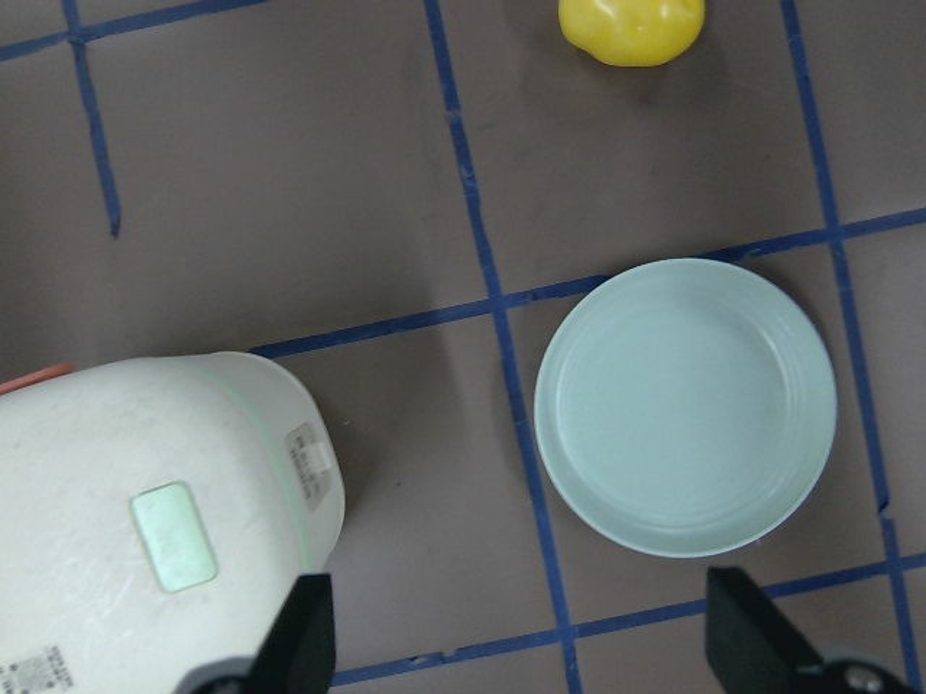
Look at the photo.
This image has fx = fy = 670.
Does the photo show a rice cooker?
Answer: Yes
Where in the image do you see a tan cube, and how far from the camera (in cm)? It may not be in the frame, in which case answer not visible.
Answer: not visible
